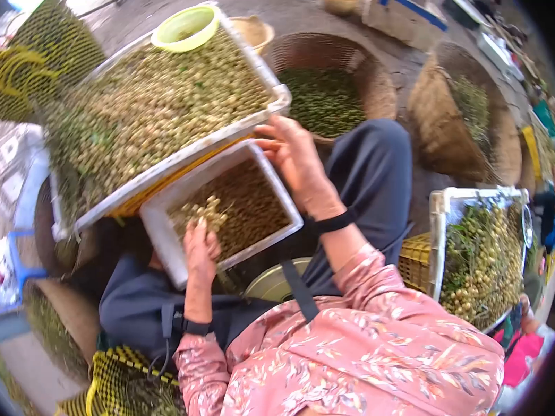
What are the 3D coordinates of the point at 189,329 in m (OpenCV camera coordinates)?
(-0.152, 0.221, 0.314)

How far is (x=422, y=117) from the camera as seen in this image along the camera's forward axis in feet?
2.04

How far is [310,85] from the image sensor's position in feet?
2.59

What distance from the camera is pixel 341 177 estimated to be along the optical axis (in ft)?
1.31

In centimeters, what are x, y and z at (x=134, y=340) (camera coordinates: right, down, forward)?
(-29.0, 28.2, 30.3)

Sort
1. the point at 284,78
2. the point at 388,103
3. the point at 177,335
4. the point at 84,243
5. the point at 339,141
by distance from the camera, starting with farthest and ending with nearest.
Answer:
the point at 284,78
the point at 388,103
the point at 84,243
the point at 339,141
the point at 177,335

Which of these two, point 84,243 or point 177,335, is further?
point 84,243

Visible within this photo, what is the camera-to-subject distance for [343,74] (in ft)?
2.63

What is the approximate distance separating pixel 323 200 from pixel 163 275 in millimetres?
516

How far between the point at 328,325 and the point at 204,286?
231 millimetres

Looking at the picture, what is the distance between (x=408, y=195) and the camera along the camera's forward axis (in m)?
0.35

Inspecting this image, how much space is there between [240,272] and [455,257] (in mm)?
756

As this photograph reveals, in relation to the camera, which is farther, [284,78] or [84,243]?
[284,78]

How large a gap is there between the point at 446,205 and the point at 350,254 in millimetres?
340

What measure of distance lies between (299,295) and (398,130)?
14.26 inches

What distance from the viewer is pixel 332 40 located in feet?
2.29

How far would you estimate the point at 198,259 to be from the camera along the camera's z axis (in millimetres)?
357

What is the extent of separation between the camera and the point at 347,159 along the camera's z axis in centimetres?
38.2

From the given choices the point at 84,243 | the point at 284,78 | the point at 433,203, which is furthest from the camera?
the point at 284,78

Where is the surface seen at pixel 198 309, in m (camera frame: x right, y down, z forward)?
(-0.139, 0.185, 0.332)

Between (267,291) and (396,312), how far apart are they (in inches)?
13.85

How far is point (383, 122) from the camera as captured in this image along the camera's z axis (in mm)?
330
